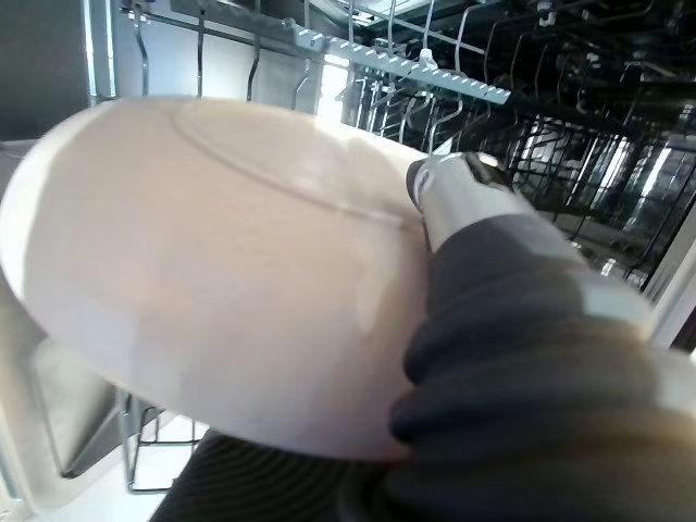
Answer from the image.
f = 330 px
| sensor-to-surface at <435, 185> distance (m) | 0.090 |
